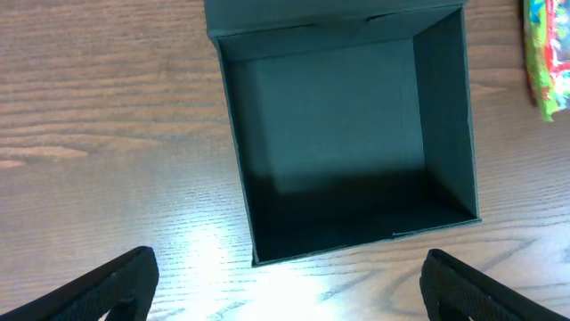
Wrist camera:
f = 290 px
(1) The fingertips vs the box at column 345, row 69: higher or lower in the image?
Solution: Lower
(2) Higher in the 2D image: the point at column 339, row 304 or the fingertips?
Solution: The fingertips
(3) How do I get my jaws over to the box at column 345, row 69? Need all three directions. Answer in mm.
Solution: Right by 60mm; up by 25mm; forward by 237mm
